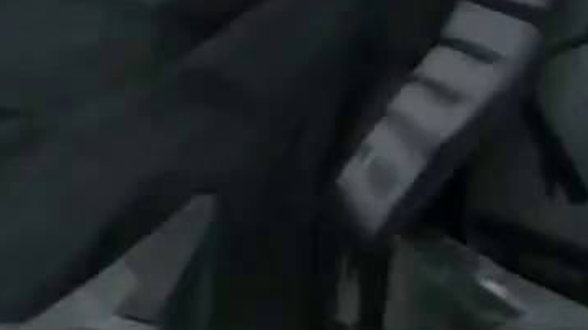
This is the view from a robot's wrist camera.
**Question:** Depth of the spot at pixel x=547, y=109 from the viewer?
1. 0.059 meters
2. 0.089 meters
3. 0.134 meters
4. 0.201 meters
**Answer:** 2.

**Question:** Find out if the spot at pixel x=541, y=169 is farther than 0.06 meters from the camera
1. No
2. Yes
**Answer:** 2.

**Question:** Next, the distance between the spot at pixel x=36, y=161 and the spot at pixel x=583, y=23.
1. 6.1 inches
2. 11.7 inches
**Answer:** 1.

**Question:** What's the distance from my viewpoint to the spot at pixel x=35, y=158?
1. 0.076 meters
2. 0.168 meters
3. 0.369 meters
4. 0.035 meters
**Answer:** 2.

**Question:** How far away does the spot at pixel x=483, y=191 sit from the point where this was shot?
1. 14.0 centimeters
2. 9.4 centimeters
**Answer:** 2.

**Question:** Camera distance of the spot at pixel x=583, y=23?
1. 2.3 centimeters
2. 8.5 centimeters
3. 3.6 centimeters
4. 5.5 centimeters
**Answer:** 2.

